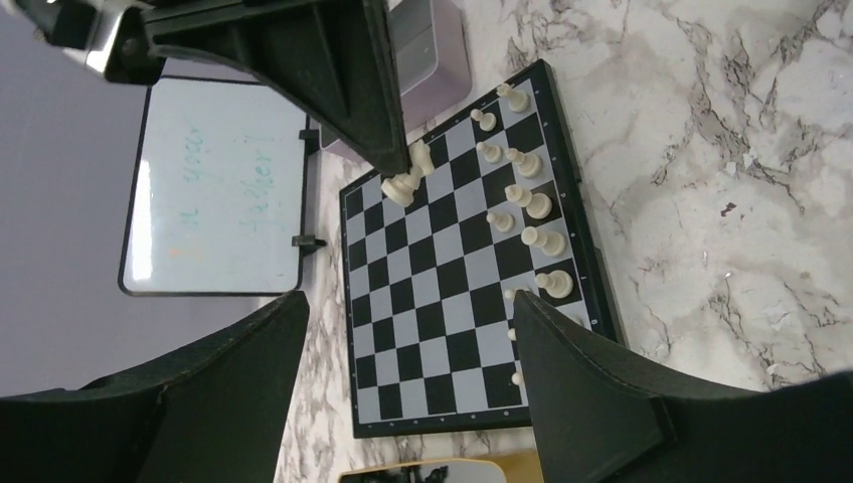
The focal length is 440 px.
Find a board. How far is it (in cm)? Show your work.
Pixel: (434, 266)
Edges: (467, 106), (490, 428)
Size in pixels = sqrt((490 - 467)^2 + (428 - 106)^2) = 323 px
Actual size ≈ 28.2 cm
Depth = focal length * actual size / size in pixels = 440 * 28.2 / 323 = 38.4 cm
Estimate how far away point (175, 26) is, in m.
0.18
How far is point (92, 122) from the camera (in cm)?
59.7
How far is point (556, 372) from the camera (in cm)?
9.7
